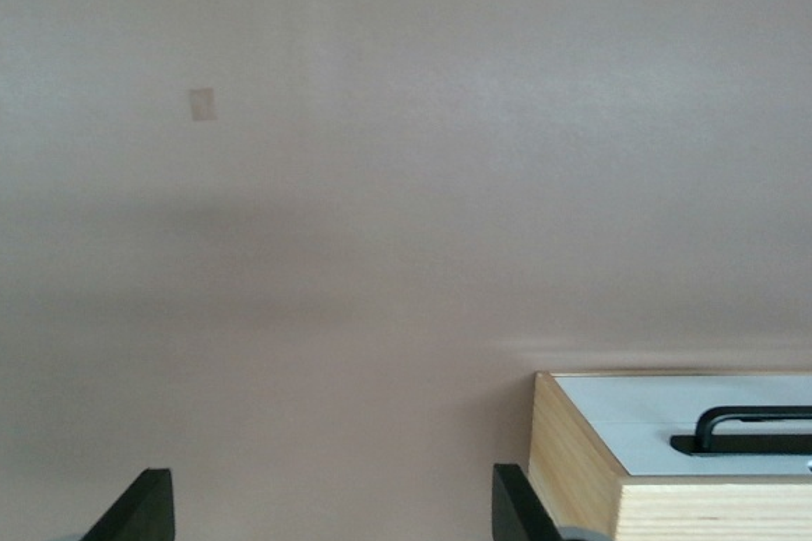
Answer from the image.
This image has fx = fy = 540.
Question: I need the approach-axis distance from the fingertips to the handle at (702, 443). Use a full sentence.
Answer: The axial distance from the jaws to the handle at (702, 443) is 25.4 cm.

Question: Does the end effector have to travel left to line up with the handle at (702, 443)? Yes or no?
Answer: No.

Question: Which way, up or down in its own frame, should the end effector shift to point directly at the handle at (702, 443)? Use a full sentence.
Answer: In the gripper's own frame, pointing straight at the handle at (702, 443) requires the gripper to move down.

